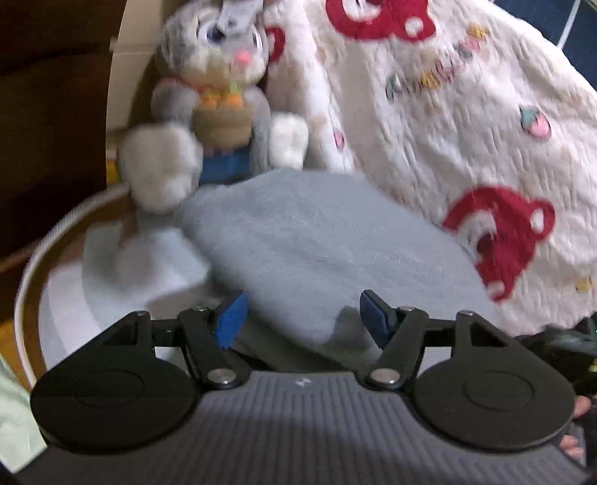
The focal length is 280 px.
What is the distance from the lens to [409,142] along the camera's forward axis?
1.491 feet

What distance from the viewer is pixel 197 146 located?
321 millimetres

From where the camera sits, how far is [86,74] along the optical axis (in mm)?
150

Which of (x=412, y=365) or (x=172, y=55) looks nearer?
(x=412, y=365)

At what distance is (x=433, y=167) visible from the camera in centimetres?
44.8

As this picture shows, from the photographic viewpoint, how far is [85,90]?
6.28 inches

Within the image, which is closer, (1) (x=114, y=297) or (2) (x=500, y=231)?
(1) (x=114, y=297)

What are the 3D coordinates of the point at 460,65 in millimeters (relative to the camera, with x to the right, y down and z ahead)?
(270, -280, 358)

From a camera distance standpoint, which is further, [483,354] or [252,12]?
[252,12]

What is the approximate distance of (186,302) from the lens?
313 millimetres

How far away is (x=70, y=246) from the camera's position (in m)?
0.198

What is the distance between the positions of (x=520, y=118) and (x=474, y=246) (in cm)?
25.1

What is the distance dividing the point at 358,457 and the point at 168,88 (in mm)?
433

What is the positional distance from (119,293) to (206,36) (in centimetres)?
36.3

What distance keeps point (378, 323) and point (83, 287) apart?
0.960 feet

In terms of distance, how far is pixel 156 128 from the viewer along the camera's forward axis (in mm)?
282

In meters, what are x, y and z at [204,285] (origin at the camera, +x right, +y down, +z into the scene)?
(-0.125, 0.071, 0.341)

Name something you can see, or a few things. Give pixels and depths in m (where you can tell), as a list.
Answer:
- grey knitted garment (317, 246)
- grey plush rabbit (213, 112): 0.331 m
- pale striped mat (112, 276): 0.277 m
